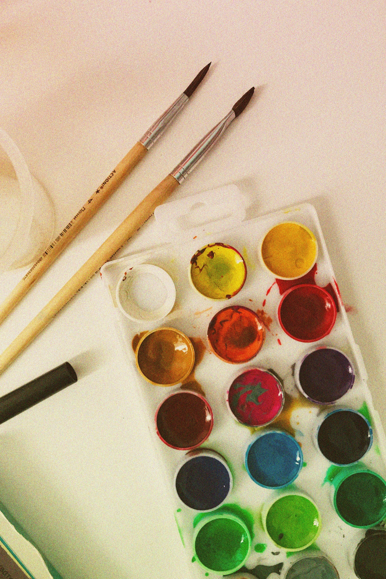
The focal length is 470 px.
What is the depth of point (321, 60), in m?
0.189
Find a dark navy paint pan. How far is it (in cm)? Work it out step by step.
Pixel: (203, 480)
Edge pixels: (200, 510), (206, 449)
Size in the image = √((206 − 200)² + (510 − 449)²) = 61 px
Real size ≈ 2.4 cm
Distance = focal length × real size / size in the image = 470 × 2.4 / 61 = 18.5 cm
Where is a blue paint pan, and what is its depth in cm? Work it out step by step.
Pixel: (274, 460)
Edge pixels: (256, 483), (291, 436)
Size in the image = √((291 − 256)² + (483 − 436)²) = 59 px
Real size ≈ 2.3 cm
Distance = focal length × real size / size in the image = 470 × 2.3 / 59 = 18.3 cm
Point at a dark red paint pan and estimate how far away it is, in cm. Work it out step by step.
Pixel: (307, 313)
Edge pixels: (283, 294), (330, 331)
Size in the image = √((330 − 283)² + (331 − 294)²) = 60 px
Real size ≈ 2.3 cm
Distance = focal length × real size / size in the image = 470 × 2.3 / 60 = 18.0 cm
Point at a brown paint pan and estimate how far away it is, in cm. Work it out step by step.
Pixel: (165, 356)
Edge pixels: (135, 350), (194, 363)
Size in the image = √((194 − 135)² + (363 − 350)²) = 60 px
Real size ≈ 2.3 cm
Distance = focal length × real size / size in the image = 470 × 2.3 / 60 = 18.0 cm
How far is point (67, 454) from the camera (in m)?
0.188
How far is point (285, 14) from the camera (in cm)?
18.9
